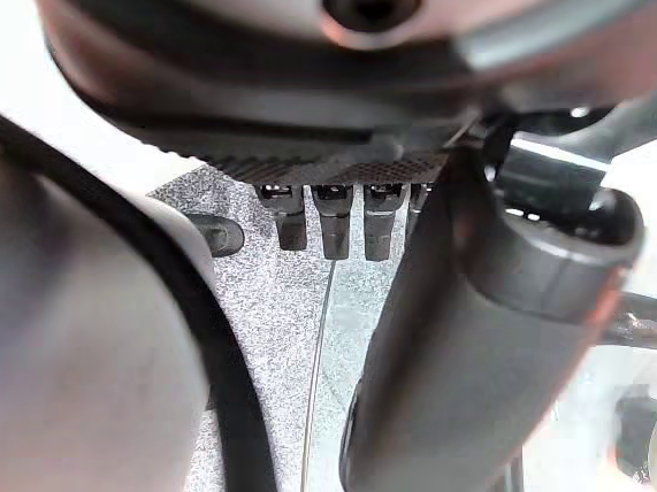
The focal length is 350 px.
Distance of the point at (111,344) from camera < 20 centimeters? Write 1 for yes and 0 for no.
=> 1
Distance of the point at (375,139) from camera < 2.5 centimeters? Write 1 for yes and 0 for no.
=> 0
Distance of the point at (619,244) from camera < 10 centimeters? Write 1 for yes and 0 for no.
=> 1
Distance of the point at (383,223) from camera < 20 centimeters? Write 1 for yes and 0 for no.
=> 1
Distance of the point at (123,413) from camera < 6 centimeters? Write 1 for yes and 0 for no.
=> 0
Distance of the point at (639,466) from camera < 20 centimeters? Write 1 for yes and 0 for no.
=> 0
